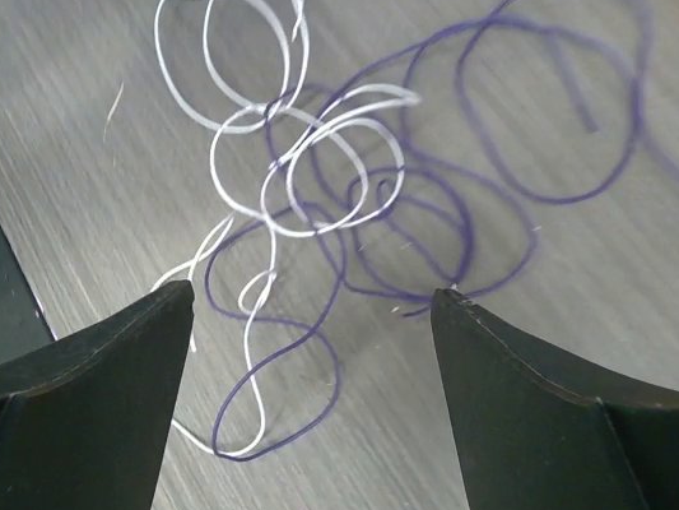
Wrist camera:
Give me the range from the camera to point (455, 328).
I'd estimate 126 mm.
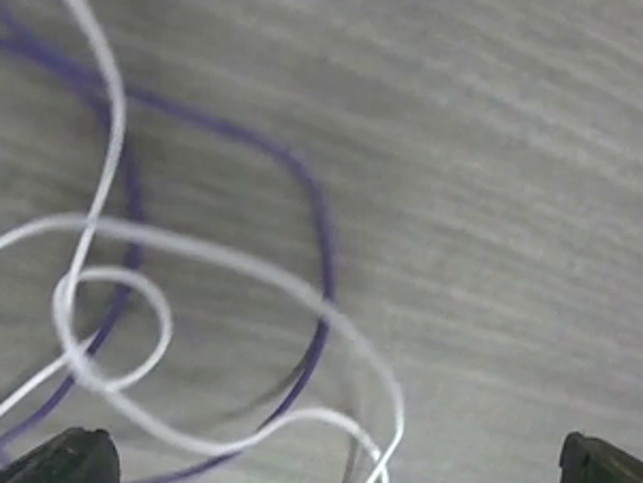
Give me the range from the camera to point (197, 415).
I'd estimate 191 mm.
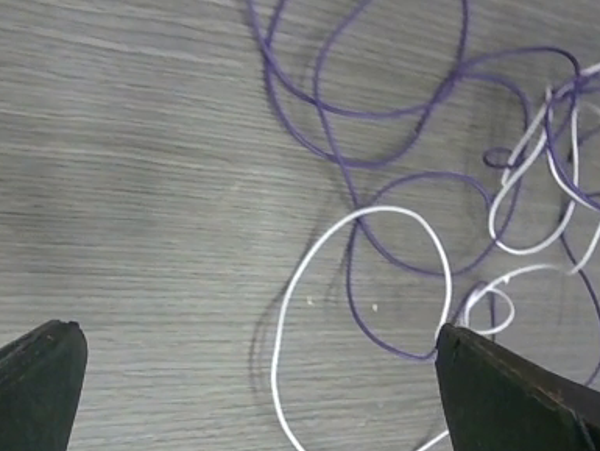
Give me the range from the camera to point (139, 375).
I'd estimate 227 mm.
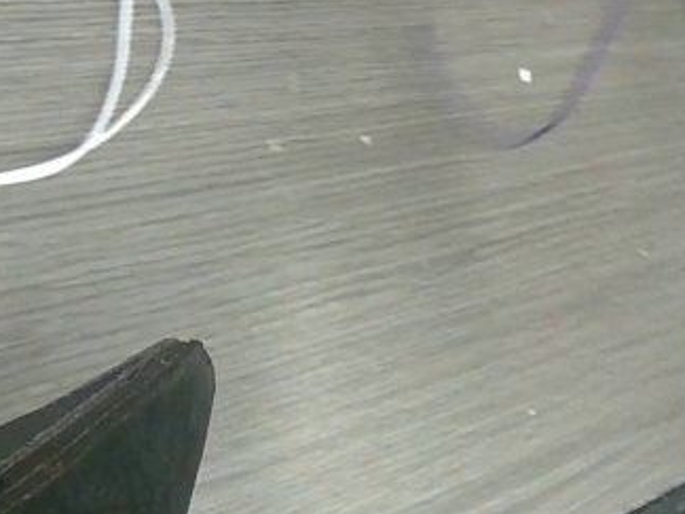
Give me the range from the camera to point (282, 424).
I'd estimate 273 mm.
